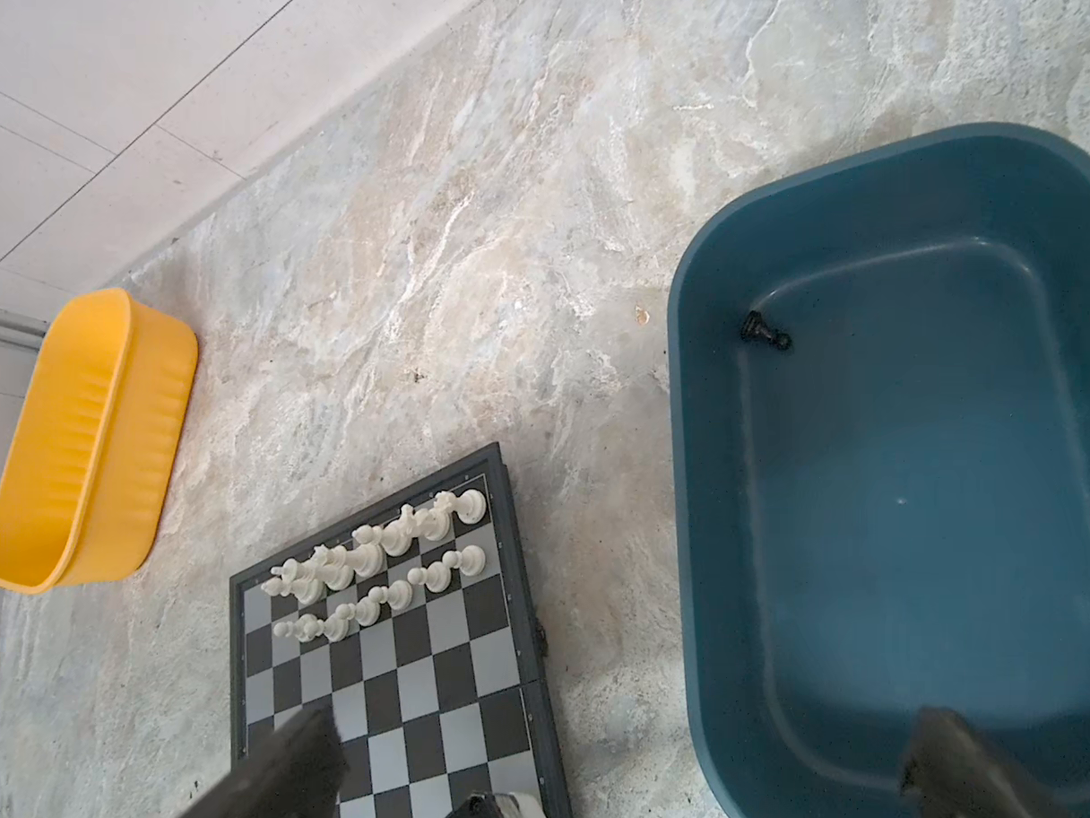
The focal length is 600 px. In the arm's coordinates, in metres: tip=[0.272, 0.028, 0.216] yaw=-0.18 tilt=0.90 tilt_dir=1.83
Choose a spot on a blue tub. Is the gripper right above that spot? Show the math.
Blue tub: at (947, 524)
Where the gripper would land: (831, 658)
Error right in the image ≈ 0.054 m
Error up in the image ≈ 0.051 m
Image right, in the arm's axes = (cos(yaw), sin(yaw)) = (cos(-0.18), sin(-0.18)) = (0.984, -0.179)
Image up, in the arm's axes = (-sin(yaw), cos(yaw)) = (0.179, 0.984)
Move = error right × image right + error up × image up = 0.054 × (0.984, -0.179) + 0.051 × (0.179, 0.984) = (0.062, 0.041) m
Target = tip + move = (0.272, 0.028) + (0.062, 0.041) = (0.334, 0.069) m
Length of the move = √(0.062² + 0.041²) = 0.074 m
Lined up (within 0.02 m)? 0.074 ≥ 0.02, so no
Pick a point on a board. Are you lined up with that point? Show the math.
Board: at (428, 684)
Where the gripper would land: (831, 658)
Error right in the image ≈ -0.216 m
Error up in the image ≈ -0.017 m
Image right, in the arm's axes = (cos(yaw), sin(yaw)) = (cos(-0.18), sin(-0.18)) = (0.984, -0.179)
Image up, in the arm's axes = (-sin(yaw), cos(yaw)) = (0.179, 0.984)
Move = error right × image right + error up × image up = -0.216 × (0.984, -0.179) + (-0.017) × (0.179, 0.984) = (-0.216, 0.022) m
Target = tip + move = (0.272, 0.028) + (-0.216, 0.022) = (0.056, 0.050) m
Length of the move = √((-0.216)² + 0.022²) = 0.217 m
Lined up (within 0.02 m)? 0.217 ≥ 0.02, so no
